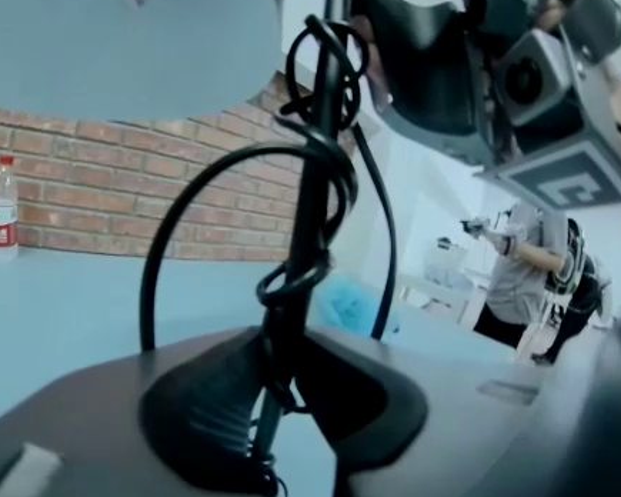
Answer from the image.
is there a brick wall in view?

Yes, on the left.

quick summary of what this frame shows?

A wide-angle view over a pale table, with a coiled black cable around a dark rod in front, a brick wall and a red-capped bottle on the left, and someone wearing gear on the right.

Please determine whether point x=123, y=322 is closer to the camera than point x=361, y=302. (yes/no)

yes

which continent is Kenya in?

Kenya is in Africa.

